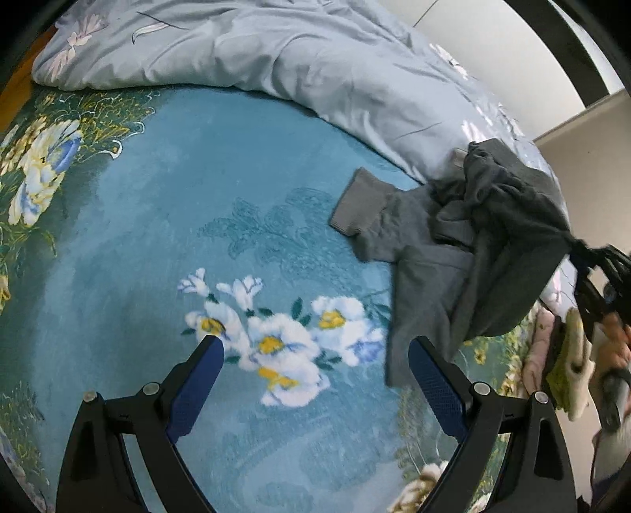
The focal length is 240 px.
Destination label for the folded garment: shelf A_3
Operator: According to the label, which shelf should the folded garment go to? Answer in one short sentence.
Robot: The folded garment should go to shelf A_3.
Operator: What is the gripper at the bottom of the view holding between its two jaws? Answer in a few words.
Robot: Nothing, its jaws are open
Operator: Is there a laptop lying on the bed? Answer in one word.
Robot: No
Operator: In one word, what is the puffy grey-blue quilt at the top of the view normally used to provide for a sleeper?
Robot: Warmth
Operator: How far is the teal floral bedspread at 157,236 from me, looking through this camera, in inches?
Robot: 8.6
